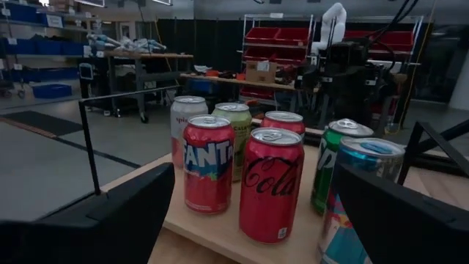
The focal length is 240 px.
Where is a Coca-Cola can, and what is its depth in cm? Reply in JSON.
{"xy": [270, 182], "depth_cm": 23.8}
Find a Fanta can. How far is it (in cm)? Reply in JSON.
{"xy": [207, 163], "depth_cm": 28.2}
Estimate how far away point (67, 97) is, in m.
4.437
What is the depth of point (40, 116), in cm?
345.2
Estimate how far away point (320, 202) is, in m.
0.322
